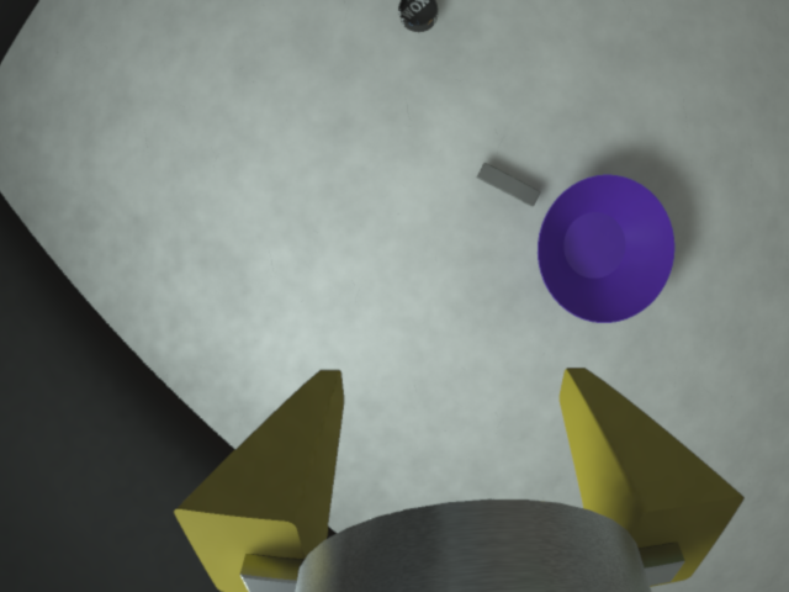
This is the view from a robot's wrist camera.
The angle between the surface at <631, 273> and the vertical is 42°.
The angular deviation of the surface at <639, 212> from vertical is 40°.
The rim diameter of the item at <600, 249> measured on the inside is 134 mm.
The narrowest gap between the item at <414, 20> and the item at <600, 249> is 202 mm.
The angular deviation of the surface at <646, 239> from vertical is 41°.
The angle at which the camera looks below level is 78°.
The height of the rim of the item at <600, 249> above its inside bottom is 42 mm.
